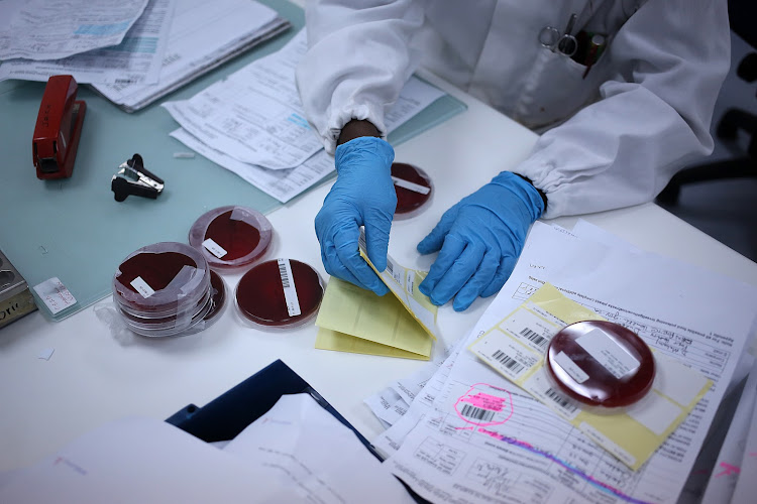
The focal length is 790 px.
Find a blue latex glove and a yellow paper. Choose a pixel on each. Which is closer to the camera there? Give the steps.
Blue latex glove: pixel (357, 211), depth ≈ 78.6 cm
Yellow paper: pixel (604, 428), depth ≈ 64.0 cm
Comparison: 64.0 < 78.6
Answer: yellow paper
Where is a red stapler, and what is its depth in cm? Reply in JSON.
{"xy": [58, 129], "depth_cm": 87.9}
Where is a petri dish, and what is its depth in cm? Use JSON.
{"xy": [601, 364], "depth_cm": 65.7}
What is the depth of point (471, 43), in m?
1.020
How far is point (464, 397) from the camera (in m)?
0.679
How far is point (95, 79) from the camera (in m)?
1.012
